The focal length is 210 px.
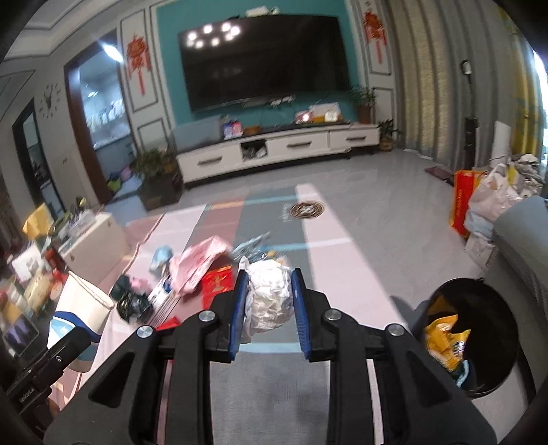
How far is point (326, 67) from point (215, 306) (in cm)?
236.8

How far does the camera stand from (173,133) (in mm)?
1717

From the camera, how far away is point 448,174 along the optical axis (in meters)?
1.437

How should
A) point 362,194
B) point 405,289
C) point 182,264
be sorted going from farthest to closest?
point 362,194, point 405,289, point 182,264

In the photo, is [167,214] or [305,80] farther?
[305,80]

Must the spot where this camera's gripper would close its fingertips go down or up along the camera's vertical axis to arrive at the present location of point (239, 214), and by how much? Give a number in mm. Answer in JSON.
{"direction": "up", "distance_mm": 56}

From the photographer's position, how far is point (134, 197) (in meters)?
2.195

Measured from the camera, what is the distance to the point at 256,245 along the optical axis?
0.433 meters

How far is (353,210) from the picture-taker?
123.6cm

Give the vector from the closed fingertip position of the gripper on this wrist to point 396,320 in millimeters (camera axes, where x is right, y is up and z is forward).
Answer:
(175, -103, 107)

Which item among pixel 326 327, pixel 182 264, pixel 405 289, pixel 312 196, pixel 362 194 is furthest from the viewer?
pixel 362 194

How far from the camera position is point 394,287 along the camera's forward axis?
0.714 meters

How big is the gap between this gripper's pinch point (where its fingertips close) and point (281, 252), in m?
0.277

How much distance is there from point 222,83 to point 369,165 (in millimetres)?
1631

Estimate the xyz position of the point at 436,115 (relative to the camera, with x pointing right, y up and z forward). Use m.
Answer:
(1.742, 1.131, 1.497)

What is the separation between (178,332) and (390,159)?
235.8 cm

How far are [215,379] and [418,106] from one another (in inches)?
108.79

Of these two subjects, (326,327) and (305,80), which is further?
(305,80)

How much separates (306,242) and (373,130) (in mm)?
2044

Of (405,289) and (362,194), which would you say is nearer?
(405,289)

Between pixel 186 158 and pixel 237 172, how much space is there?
19.85 inches

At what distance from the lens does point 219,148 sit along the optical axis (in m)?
1.774

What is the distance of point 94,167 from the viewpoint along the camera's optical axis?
6.687 ft

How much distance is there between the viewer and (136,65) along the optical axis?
4.543 ft

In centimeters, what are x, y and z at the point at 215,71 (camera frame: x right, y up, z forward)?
(-54.6, 145.3, 160.0)

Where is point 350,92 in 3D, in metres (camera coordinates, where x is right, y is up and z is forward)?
(0.859, 1.419, 1.872)

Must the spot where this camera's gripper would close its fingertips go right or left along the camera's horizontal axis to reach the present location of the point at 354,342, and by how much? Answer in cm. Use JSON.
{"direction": "right", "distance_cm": 2.7}
